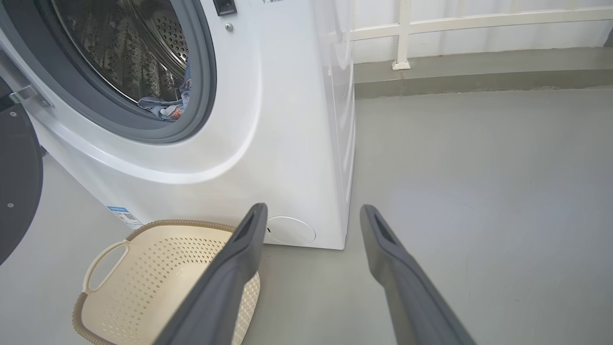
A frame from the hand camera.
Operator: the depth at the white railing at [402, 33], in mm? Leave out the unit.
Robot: 847
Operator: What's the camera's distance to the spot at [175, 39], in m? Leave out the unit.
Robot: 0.544
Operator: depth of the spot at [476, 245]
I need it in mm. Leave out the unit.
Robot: 456
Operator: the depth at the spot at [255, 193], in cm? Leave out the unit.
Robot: 40.5
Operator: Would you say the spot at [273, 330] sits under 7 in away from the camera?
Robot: No
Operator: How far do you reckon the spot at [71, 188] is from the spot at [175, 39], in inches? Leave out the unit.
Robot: 29.8
